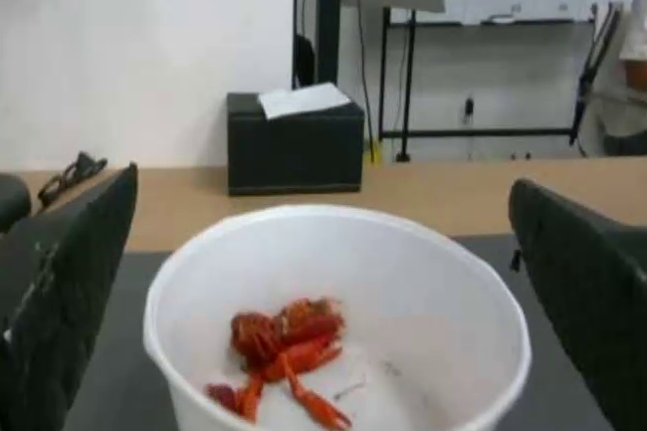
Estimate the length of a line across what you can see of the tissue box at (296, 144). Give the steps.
Real size ≈ 19.9 cm
Endpoints: (228, 144), (363, 144)
Size in pixels = 363 − 228 = 135 px
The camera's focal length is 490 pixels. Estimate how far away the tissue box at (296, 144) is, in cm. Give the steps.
Depth = focal length × real size / size in pixels = 490 × 19.9 / 135 = 72.2 cm
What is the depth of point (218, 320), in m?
0.378
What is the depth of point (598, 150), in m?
2.193
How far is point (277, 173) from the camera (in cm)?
71.5
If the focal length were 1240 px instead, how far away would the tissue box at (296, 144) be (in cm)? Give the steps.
Depth = focal length × real size / size in pixels = 1240 × 19.9 / 135 = 182.8 cm
